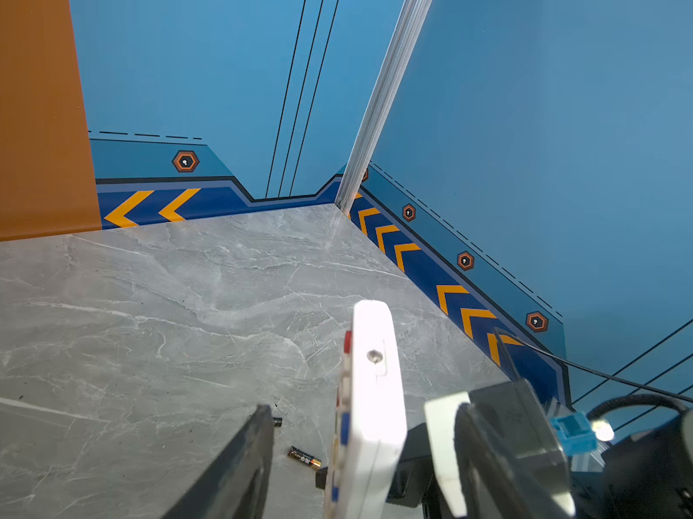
**Question:** Look at the batteries @ (305, 457). Is the remote @ (372, 405) closer to the camera than that, or farther?
**Answer:** closer

**Question:** How should the gripper move sideways to line up with the batteries @ (305, 457): to the left or to the right?
**Answer:** left

